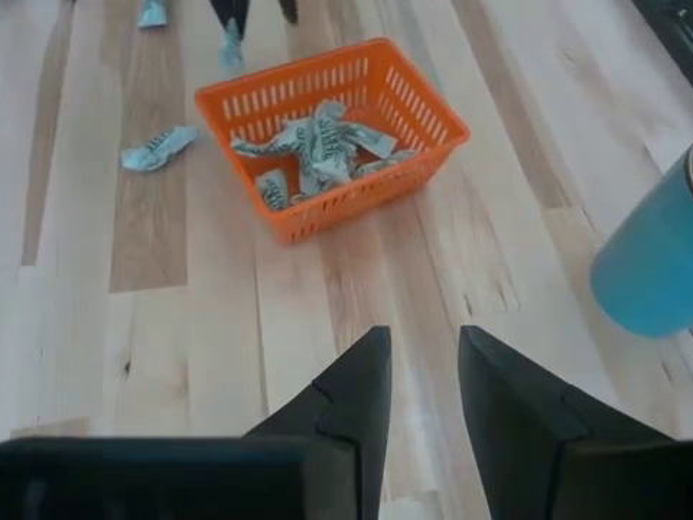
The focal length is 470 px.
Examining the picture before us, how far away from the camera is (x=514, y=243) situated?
0.340 m

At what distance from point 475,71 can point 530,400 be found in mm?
422

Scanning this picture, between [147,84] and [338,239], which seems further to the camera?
[147,84]

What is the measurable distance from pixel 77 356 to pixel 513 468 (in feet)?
0.903

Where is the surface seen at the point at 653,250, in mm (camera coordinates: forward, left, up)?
(259, -178, 5)

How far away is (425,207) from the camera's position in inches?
13.74

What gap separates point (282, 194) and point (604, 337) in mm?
242

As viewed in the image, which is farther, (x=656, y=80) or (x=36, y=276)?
(x=656, y=80)

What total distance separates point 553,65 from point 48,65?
44.0 centimetres

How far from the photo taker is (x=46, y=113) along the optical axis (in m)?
0.363

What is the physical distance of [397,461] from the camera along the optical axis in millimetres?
262

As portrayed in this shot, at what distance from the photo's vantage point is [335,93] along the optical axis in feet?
1.193

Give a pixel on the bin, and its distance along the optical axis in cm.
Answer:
(351, 87), 36.7 cm

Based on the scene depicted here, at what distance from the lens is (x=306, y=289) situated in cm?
31.0

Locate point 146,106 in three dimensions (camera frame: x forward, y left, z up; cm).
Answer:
(37.4, 15.3, 11.8)

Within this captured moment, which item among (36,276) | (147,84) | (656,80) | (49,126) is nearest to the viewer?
(36,276)

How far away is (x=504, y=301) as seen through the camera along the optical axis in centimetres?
31.6

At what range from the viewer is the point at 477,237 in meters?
0.340
